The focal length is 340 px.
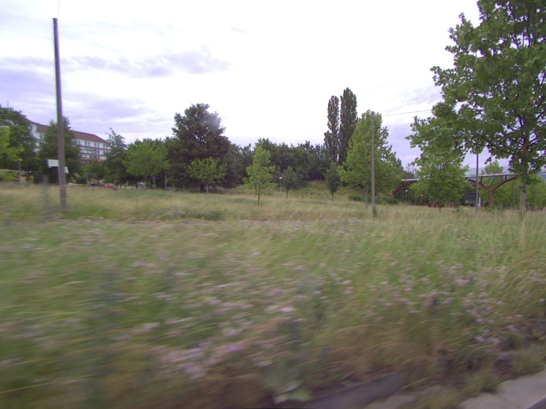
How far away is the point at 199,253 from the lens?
333 centimetres

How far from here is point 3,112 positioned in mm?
49389

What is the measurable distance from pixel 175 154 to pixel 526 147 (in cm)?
5153

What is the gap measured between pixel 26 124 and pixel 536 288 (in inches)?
2422

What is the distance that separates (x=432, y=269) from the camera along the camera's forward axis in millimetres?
3730

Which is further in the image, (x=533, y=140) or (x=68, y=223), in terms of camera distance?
(x=533, y=140)

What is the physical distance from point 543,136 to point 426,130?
16.2 feet

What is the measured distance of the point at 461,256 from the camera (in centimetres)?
483

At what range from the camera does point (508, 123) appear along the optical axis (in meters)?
10.2

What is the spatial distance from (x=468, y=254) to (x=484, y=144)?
31.4 feet

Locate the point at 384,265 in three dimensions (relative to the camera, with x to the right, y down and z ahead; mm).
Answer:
(1326, 700, 3981)

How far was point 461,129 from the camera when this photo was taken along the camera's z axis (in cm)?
1177

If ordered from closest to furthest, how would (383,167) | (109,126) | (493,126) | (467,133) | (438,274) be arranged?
(438,274) < (467,133) < (493,126) < (383,167) < (109,126)

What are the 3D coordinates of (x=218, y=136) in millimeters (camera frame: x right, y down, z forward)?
(-9048, -10891, 55945)

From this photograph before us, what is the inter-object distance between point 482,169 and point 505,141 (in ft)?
230

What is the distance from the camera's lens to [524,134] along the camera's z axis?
1179 cm

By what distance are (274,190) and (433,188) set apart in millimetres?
28536

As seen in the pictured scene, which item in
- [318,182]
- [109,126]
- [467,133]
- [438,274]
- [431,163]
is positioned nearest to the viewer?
[438,274]

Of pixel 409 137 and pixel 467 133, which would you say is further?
pixel 409 137

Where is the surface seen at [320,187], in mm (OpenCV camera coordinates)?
(10828, -3782, 76585)

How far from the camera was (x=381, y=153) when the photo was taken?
39.6 m

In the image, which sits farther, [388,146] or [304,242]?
[388,146]

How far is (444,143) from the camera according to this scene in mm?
12300
